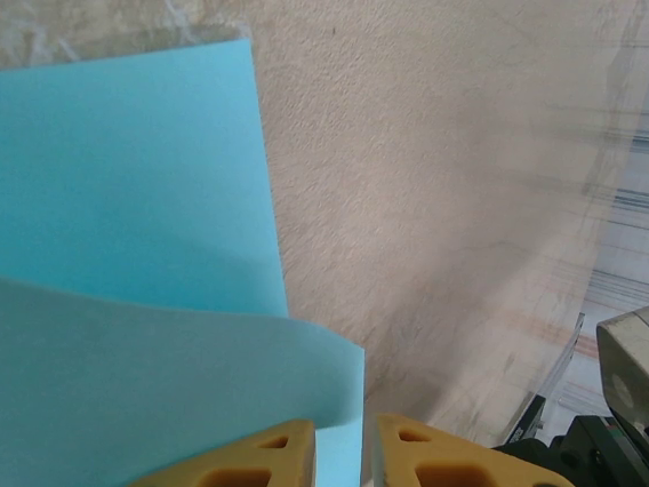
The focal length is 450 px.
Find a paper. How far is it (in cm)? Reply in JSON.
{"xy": [123, 183], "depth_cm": 6.7}
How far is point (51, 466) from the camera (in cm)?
6.4
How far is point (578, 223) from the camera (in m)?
0.389
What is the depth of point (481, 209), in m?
0.189
